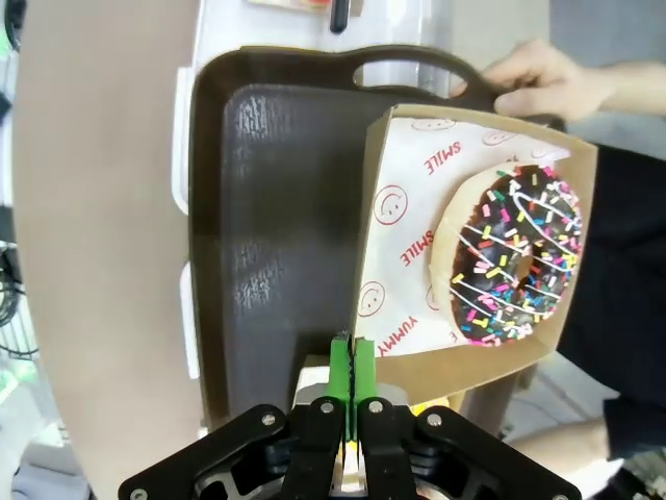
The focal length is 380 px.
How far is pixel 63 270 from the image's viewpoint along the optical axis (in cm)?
41.8

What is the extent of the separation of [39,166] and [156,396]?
37.1 cm

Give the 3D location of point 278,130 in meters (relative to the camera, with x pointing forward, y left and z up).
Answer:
(0.246, 0.038, 0.087)

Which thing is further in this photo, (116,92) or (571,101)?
(116,92)

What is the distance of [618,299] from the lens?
0.468 m

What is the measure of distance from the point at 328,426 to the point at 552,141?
0.173m

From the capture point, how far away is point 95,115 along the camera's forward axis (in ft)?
1.225

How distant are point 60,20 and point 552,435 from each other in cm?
90.5

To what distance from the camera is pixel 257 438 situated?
9.6 centimetres

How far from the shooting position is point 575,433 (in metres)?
0.452

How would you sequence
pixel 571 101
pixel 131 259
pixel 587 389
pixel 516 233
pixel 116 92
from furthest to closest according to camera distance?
1. pixel 587 389
2. pixel 131 259
3. pixel 116 92
4. pixel 571 101
5. pixel 516 233

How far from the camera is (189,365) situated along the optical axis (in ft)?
1.579

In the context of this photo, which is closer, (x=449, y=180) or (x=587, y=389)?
(x=449, y=180)

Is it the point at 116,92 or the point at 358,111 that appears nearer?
the point at 358,111

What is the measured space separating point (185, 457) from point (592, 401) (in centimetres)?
200.6

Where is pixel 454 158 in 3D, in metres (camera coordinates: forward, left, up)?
(0.160, -0.054, 0.045)

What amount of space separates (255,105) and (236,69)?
0.032 meters

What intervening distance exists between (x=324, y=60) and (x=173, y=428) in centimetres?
56.5

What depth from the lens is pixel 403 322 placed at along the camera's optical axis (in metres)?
0.188

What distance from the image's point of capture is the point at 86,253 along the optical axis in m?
0.421

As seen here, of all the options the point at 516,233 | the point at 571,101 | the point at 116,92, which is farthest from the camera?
the point at 116,92

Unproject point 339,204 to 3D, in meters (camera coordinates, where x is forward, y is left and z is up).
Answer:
(0.275, -0.004, 0.040)

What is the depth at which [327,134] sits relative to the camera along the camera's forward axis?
0.838 ft
